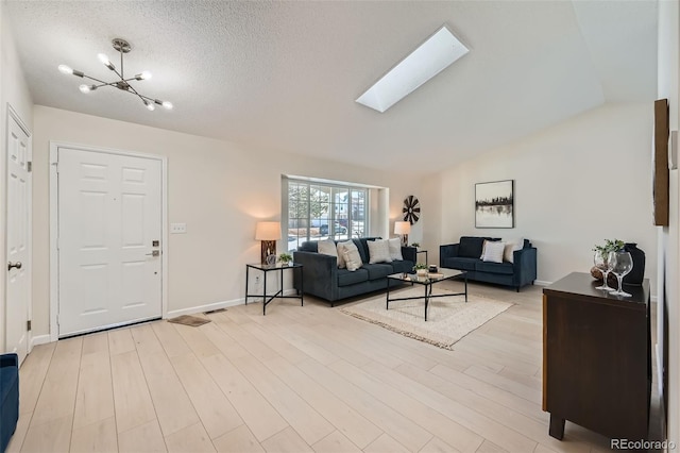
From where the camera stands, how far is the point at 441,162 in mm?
6109

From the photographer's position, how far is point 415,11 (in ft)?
7.80

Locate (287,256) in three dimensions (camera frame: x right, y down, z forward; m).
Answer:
(-0.76, 0.44, 4.39)

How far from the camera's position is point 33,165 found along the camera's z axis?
9.28 feet

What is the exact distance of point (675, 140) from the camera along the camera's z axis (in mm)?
999

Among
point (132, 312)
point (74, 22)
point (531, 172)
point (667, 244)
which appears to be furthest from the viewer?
point (531, 172)

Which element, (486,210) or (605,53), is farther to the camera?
(486,210)

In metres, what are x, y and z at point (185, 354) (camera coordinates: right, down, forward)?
(-1.35, 1.12, 2.66)

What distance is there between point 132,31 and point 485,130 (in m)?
4.67

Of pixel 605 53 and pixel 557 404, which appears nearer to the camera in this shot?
pixel 557 404

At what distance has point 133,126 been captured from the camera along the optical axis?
336cm

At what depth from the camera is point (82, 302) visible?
3111 millimetres

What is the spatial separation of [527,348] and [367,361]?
1508 mm

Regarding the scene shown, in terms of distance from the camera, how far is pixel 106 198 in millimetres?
3229

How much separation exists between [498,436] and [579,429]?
490 mm

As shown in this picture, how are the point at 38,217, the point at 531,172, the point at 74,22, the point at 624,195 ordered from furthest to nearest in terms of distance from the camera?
the point at 531,172 > the point at 624,195 > the point at 38,217 > the point at 74,22

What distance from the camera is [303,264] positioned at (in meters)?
4.50

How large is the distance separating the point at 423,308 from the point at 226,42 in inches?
139

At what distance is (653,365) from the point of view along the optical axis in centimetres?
255

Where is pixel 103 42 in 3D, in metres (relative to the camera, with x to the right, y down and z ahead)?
(-1.75, -1.36, 2.25)

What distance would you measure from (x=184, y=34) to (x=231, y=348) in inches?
102

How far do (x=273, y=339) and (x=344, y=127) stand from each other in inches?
108

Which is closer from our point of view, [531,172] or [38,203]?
[38,203]
